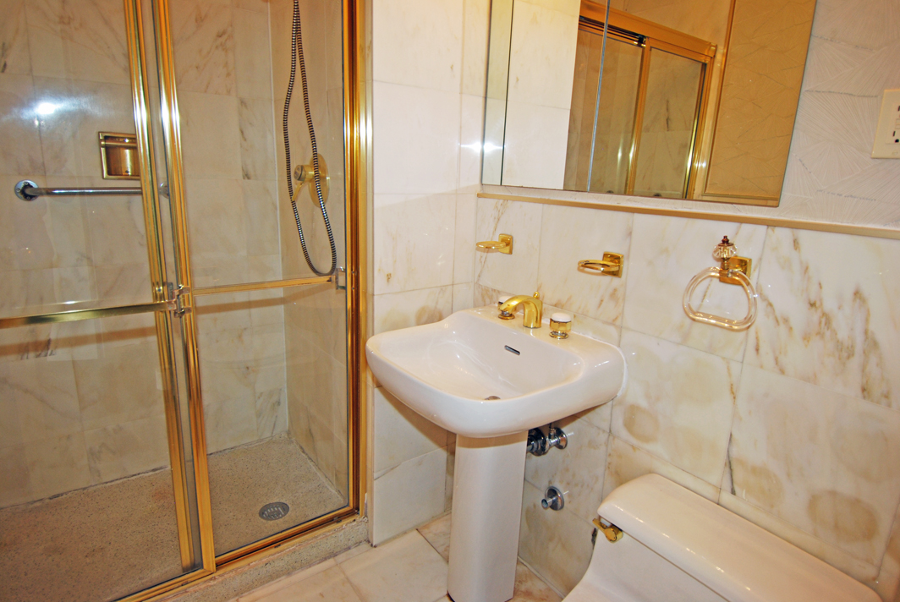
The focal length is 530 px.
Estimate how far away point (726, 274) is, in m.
1.05
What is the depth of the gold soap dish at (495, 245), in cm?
162.7
